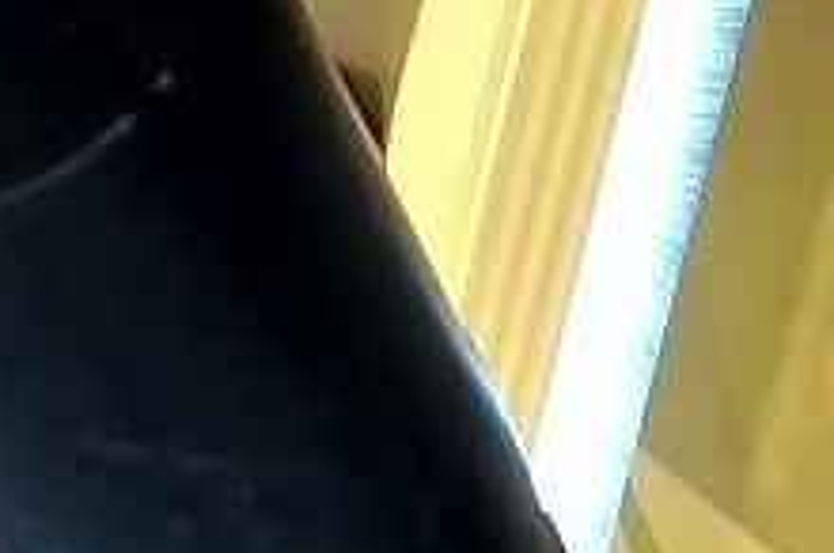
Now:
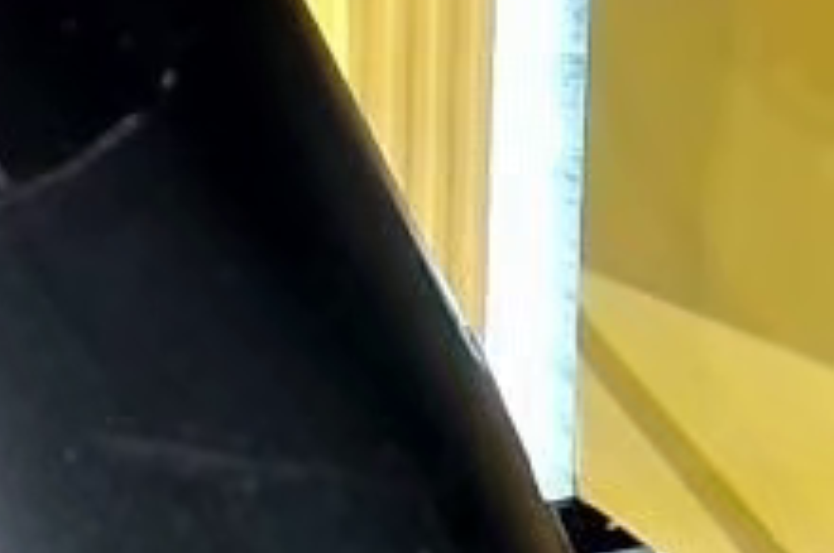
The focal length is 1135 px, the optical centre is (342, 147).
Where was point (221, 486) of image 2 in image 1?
on the gripper
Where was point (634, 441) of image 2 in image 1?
out of view
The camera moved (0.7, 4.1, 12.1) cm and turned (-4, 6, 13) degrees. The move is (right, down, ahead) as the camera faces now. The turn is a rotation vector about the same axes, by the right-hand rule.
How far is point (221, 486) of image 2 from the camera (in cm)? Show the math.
In image 1: it moves with the camera, so can't triangulate
Depth ≈ 6.9 cm
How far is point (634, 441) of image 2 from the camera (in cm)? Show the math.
In image 1: out of view, so can't triangulate
Depth ≈ 80.1 cm
